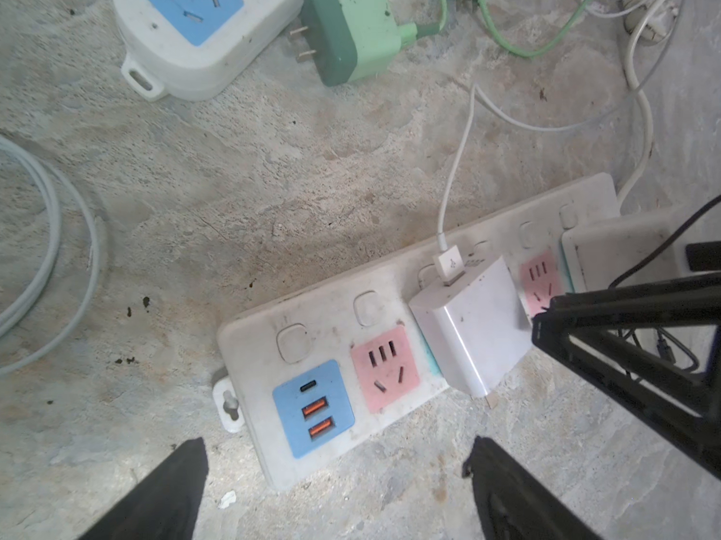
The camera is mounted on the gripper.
The fingertips will meet the power strip at pixel 199,16 after a gripper-frame move of 2.5 inches left, 4.5 inches up and 4.4 inches forward.
